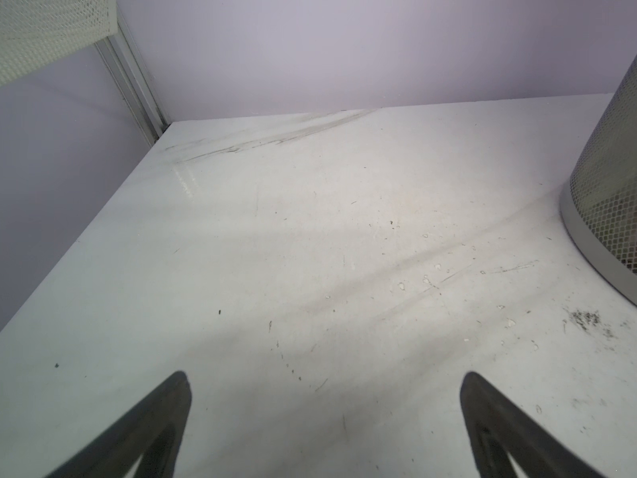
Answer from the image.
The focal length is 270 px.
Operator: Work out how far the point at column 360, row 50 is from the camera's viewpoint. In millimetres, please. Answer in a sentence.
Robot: The camera sees the point at column 360, row 50 at a depth of 360 mm.
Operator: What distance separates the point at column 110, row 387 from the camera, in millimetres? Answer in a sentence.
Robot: The point at column 110, row 387 lies at roughly 173 mm from the camera.
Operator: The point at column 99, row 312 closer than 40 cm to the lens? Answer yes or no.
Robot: yes
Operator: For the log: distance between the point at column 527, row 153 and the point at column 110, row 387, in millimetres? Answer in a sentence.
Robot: The segment joining the point at column 527, row 153 and the point at column 110, row 387 has a length of 409 mm.
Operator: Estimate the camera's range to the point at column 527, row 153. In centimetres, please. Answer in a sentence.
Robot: Looking through the camera, the point at column 527, row 153 is about 28.1 cm away.
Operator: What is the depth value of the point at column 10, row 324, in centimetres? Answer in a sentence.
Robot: The point at column 10, row 324 has a depth from the camera of 21.1 cm.
